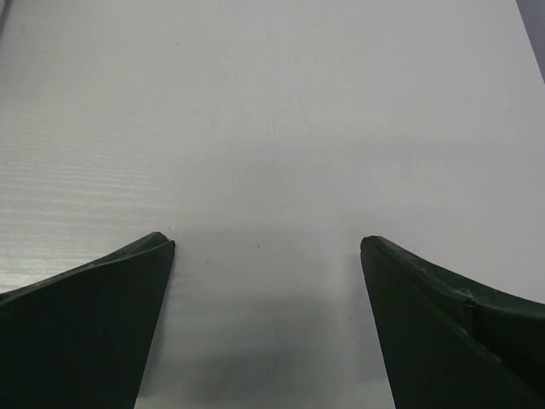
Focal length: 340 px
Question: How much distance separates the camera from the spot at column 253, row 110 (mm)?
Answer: ~189 mm

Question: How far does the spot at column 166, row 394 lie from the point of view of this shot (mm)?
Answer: ~135 mm

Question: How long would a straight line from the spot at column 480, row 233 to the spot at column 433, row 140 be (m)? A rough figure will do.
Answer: ~0.06 m

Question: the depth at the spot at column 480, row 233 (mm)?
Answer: ~200 mm

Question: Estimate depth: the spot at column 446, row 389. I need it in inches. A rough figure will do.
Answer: ~3 in

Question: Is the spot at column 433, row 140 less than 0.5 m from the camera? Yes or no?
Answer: Yes

